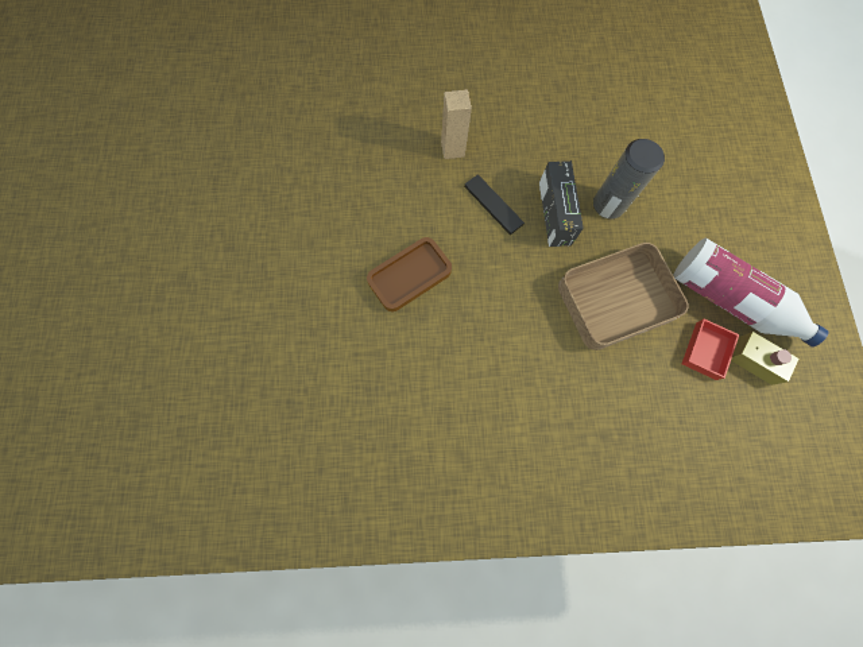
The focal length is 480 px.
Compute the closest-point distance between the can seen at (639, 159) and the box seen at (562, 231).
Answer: 44 mm
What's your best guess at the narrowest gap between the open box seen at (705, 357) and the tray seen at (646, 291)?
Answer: 31 mm
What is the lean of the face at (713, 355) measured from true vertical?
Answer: 90°
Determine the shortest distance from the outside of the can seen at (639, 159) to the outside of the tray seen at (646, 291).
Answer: 60 mm
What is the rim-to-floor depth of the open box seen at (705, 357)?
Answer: 18 mm
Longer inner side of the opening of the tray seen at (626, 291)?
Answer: 149 mm
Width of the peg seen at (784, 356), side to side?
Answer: 20 mm
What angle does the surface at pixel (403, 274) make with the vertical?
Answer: 90°
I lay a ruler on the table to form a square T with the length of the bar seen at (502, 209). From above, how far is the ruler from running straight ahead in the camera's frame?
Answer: 51°
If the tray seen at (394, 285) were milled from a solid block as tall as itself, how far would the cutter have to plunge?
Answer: 9 mm
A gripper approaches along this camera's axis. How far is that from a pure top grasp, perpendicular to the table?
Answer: 16°
